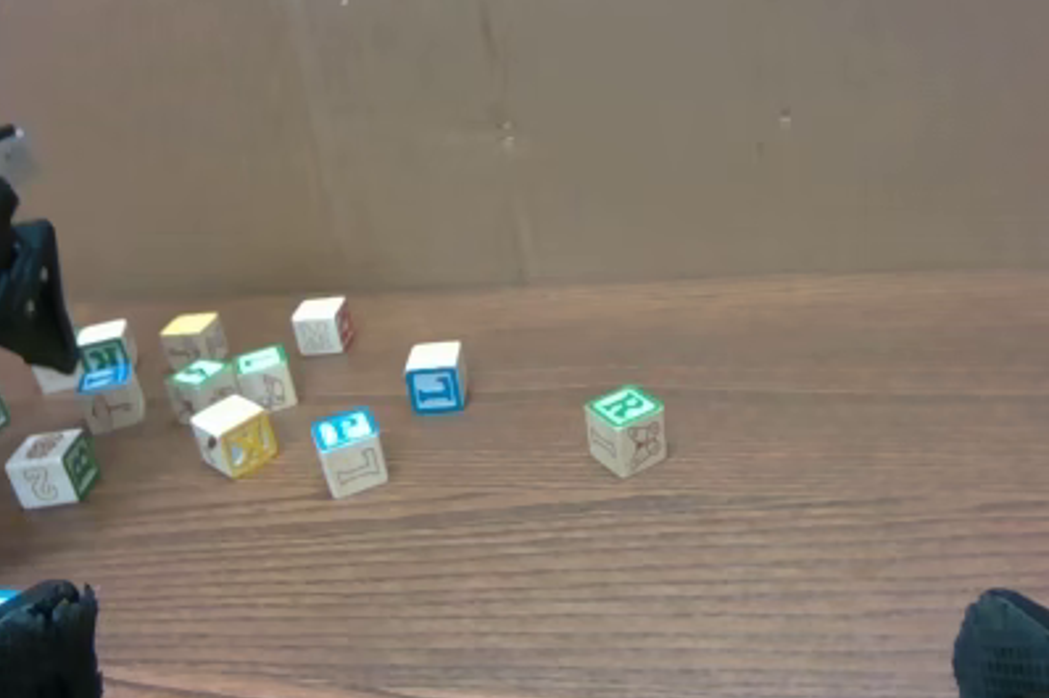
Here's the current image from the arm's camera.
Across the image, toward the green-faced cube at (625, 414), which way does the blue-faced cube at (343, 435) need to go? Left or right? right
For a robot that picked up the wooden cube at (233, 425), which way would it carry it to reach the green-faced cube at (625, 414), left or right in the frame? right
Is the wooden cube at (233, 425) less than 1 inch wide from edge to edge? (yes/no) no
